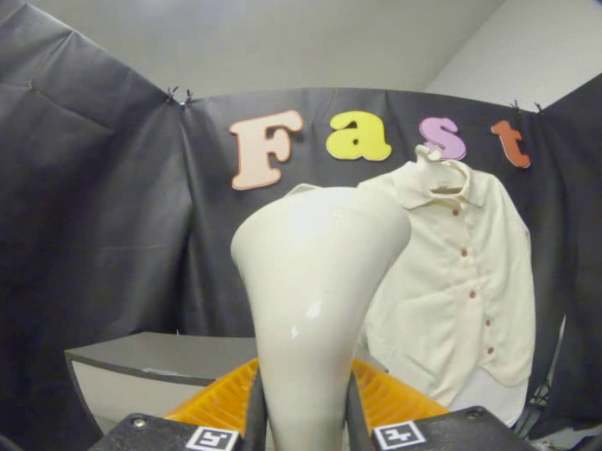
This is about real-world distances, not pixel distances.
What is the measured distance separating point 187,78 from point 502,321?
2406 mm

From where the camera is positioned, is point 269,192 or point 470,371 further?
point 269,192

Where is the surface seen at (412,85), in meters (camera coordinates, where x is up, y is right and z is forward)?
(1.485, 1.004, 2.153)

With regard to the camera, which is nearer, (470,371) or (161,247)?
(470,371)

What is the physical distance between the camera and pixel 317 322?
107 mm

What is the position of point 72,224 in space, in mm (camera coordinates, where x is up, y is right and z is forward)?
(9, -494, 467)

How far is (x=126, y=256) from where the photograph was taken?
0.602 meters

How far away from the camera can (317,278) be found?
0.115m

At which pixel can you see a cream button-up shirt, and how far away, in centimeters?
(461, 287), 45.1 centimeters

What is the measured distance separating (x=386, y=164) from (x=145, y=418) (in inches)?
37.28

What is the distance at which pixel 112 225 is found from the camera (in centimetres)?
57.4

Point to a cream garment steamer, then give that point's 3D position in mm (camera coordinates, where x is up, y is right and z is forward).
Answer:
(313, 304), at (-37, 5, 110)

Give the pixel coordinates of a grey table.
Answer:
(155, 355)

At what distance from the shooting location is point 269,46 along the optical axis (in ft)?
5.432

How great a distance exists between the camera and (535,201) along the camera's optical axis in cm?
86.4

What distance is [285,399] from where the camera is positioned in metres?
0.094

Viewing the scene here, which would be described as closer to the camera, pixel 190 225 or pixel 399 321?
pixel 399 321

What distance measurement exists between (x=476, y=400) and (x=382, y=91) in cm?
119.1

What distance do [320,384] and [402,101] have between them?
116.7 centimetres

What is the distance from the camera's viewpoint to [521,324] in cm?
41.2
